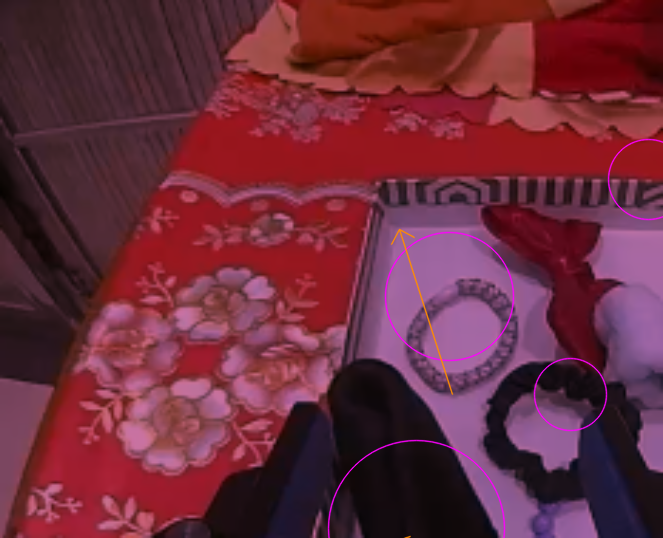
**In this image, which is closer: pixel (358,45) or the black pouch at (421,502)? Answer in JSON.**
{"answer": "black pouch at (421,502)"}

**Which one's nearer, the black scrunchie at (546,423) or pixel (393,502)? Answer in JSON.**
{"answer": "pixel (393,502)"}

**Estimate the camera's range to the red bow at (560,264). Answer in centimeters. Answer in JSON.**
{"answer_cm": 29}

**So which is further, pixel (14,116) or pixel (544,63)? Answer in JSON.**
{"answer": "pixel (14,116)"}

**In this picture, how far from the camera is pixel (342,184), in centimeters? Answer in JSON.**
{"answer_cm": 40}

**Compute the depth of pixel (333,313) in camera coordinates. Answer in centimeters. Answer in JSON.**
{"answer_cm": 33}

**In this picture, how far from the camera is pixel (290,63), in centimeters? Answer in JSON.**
{"answer_cm": 51}

